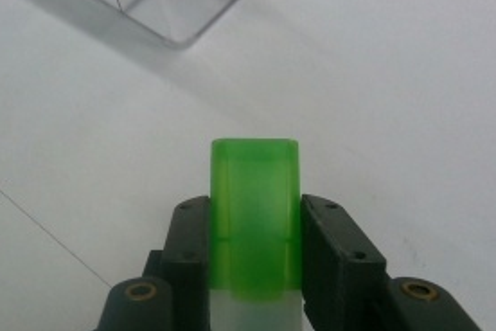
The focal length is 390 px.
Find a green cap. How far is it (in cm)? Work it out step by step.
Position in the image: (254, 171)
Edge pixels: (211, 219), (299, 219)
Size in the image = 299 - 211 = 88 px
Actual size ≈ 2.1 cm
Distance from the camera = focal length · actual size / size in the image = 390 · 2.1 / 88 = 9.3 cm
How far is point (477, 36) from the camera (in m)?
0.195
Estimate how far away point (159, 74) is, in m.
0.194
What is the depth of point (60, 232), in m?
0.166
